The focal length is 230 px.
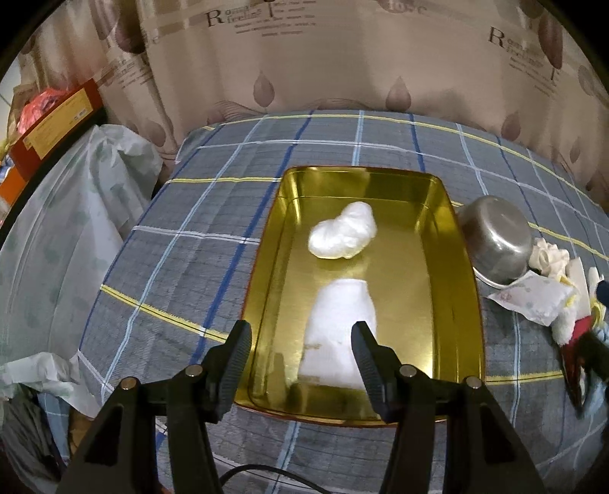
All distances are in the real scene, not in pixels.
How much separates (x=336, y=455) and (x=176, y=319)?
197 millimetres

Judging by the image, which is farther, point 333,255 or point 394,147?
point 394,147

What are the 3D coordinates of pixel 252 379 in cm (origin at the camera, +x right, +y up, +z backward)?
(-3.9, -9.7, -17.3)

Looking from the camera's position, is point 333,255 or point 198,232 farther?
point 198,232

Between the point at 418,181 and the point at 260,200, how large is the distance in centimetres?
19.5

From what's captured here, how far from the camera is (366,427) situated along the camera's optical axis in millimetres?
109

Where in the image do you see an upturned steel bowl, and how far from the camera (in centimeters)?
[495,239], 17.7 centimeters

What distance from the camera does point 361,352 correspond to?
10.0 cm

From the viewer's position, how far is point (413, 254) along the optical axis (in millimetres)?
220

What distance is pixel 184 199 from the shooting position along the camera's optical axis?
32.2 centimetres

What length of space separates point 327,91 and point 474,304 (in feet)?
1.51

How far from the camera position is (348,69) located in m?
0.33

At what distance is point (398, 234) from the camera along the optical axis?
0.23m

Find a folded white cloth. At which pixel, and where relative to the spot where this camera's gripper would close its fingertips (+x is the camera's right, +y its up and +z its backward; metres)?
(339,331), offset (0.027, -0.014, -0.026)

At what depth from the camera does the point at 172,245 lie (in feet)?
0.89

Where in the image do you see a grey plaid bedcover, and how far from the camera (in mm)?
(183, 274), 244 mm

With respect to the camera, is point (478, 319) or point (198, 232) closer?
point (478, 319)

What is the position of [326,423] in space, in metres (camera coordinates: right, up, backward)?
(0.015, -0.094, -0.112)

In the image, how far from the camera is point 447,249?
0.20 m

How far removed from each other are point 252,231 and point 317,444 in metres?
0.23

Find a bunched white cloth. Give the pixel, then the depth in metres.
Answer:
[343,236], 0.200 metres
